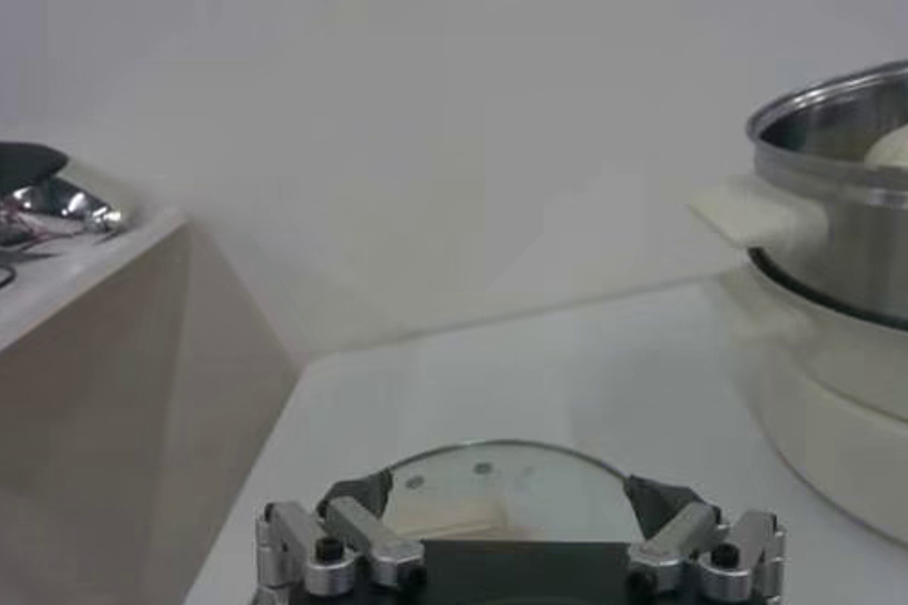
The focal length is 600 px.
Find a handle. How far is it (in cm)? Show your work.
Location: (763, 217)
Opposite edges: (693, 212), (825, 212)
Size in pixels = 825 − 693 = 132 px
Real size ≈ 6.7 cm
Distance from the camera = focal length × real size ÷ size in pixels = 600 × 6.7 ÷ 132 = 30.5 cm
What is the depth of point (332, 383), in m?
0.65
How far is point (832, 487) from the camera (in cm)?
35.9
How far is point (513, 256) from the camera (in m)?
0.66
